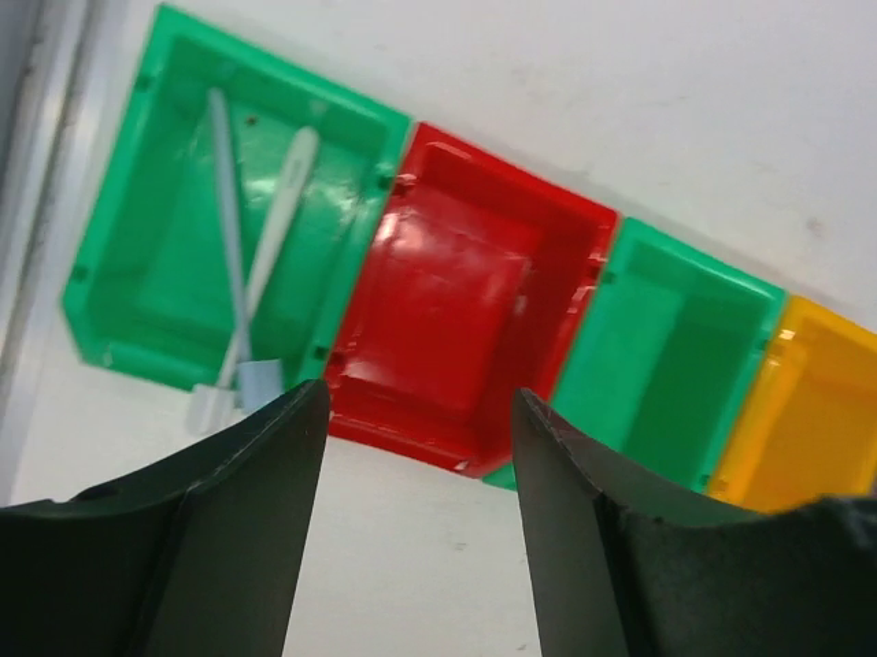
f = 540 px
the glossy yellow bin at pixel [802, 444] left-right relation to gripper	right
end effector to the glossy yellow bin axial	11.0 centimeters
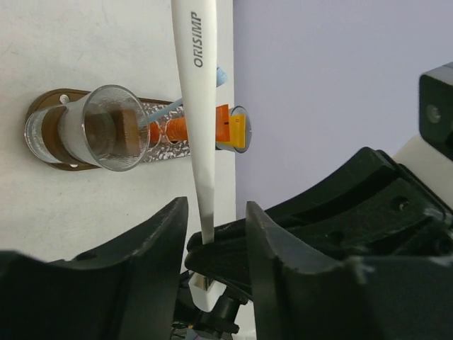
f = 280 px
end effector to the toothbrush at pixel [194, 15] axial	1.4 centimeters
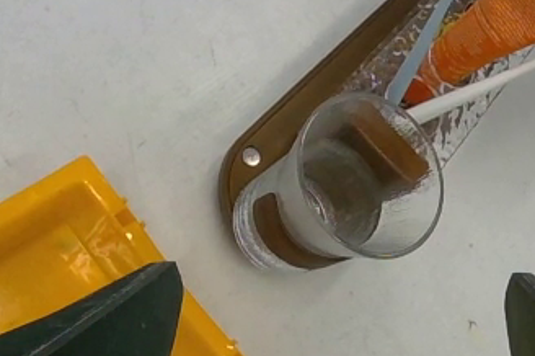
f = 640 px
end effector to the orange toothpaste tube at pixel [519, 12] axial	21.8 centimeters
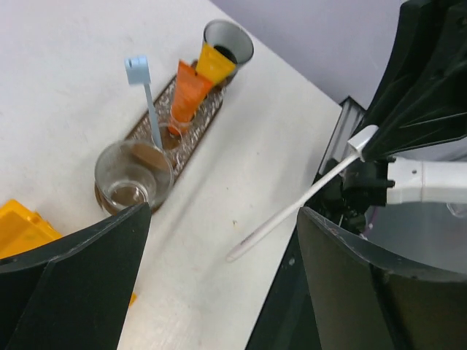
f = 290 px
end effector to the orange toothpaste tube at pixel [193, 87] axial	21.8 centimeters
